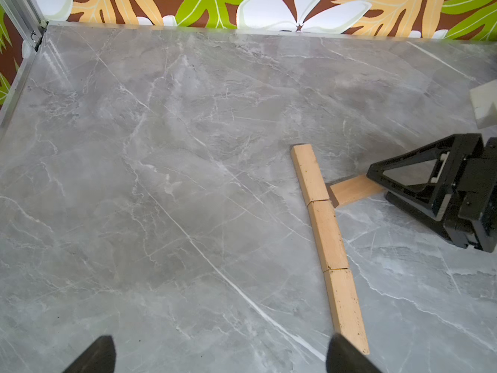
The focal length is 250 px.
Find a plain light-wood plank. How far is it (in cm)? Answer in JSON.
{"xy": [314, 190], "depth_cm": 30.3}
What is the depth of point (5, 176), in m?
0.310
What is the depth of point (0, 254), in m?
0.274
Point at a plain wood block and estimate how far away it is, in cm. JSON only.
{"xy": [327, 232], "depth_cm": 28.3}
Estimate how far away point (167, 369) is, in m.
0.240
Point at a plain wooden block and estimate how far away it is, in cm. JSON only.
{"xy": [352, 190], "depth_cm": 30.7}
